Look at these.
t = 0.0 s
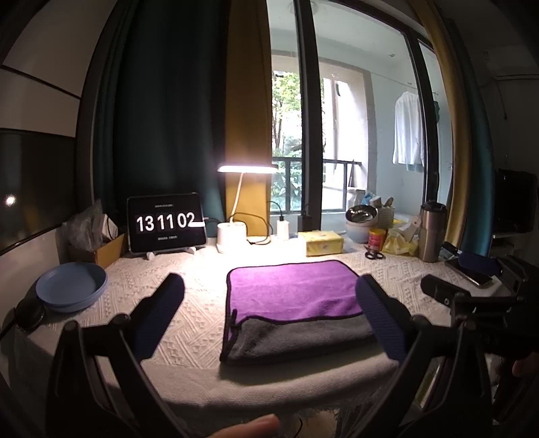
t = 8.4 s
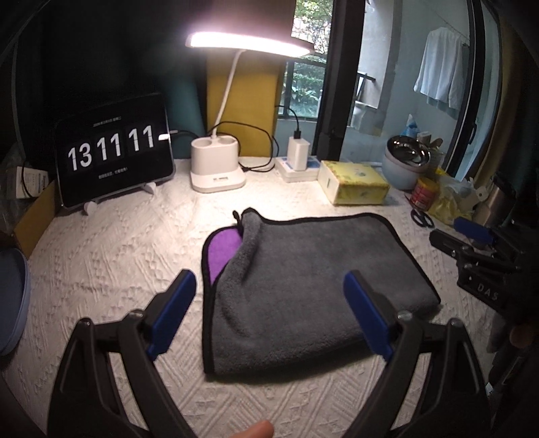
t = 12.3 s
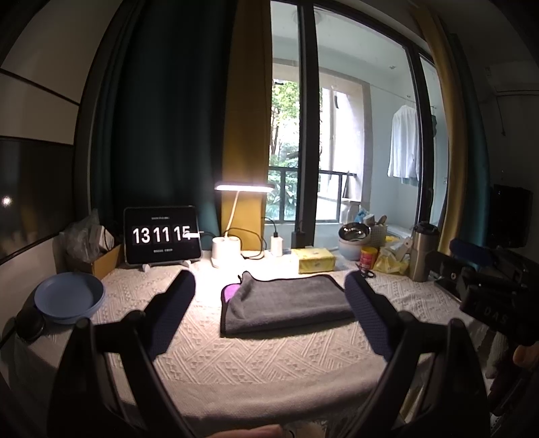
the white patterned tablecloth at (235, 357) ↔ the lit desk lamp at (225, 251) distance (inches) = 15.8
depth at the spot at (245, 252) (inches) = 28.6
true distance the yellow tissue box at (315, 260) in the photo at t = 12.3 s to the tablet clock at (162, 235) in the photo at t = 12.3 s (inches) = 18.8
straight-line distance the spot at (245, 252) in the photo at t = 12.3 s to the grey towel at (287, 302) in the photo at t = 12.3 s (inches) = 12.9
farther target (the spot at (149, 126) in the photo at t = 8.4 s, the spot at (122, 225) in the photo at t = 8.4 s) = spot at (149, 126) in the photo at t = 8.4 s
